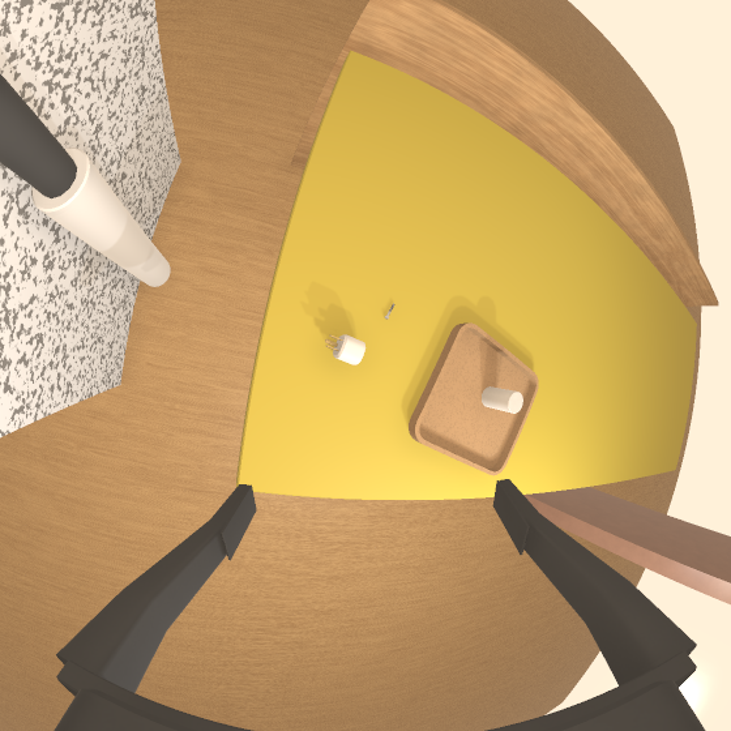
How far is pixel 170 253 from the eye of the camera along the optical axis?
838 mm

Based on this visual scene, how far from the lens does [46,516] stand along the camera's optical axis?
0.698 meters

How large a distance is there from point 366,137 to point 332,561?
1.251 metres

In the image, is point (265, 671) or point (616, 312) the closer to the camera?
point (616, 312)

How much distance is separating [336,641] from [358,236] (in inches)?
60.54

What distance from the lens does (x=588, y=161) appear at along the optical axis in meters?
0.587

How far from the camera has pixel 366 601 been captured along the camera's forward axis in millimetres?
1161

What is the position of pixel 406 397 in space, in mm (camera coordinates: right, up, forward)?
(56, -43, 457)

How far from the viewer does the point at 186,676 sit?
87.8cm

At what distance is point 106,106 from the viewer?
0.310 meters

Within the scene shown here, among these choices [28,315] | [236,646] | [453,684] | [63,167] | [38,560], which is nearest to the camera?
[63,167]

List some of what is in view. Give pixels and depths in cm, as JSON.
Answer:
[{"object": "plug", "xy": [347, 349], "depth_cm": 38.7}, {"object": "cylinder", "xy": [503, 400], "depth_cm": 45.9}, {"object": "tray", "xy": [461, 406], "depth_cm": 49.0}]

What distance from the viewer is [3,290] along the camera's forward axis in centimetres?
23.7

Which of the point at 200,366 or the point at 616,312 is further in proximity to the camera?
the point at 200,366

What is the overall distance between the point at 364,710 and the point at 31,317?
2.306 m

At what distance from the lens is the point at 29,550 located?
0.654 meters

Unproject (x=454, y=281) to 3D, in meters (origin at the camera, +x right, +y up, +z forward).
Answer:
(0.131, 0.123, 0.475)

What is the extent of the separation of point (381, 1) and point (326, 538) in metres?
1.425
